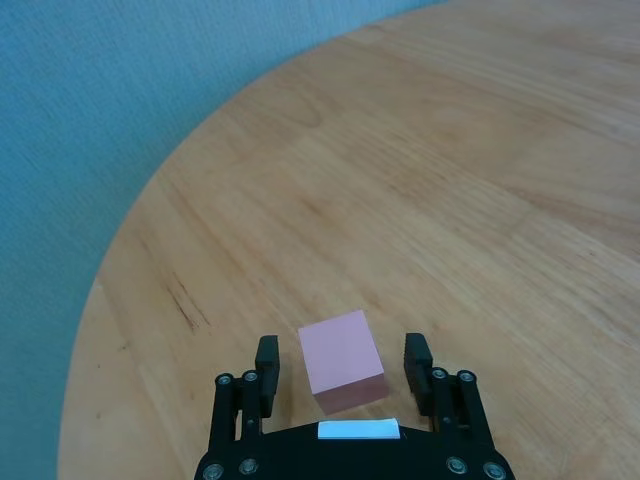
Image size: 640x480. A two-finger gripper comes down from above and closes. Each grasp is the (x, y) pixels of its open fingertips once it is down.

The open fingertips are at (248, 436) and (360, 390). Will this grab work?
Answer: No

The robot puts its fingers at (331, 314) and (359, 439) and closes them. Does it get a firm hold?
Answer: Yes

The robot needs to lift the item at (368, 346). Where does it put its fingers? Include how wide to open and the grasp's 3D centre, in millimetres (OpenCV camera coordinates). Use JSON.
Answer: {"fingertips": [[291, 386], [401, 353]], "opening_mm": 53, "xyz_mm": [14, 58, 180]}

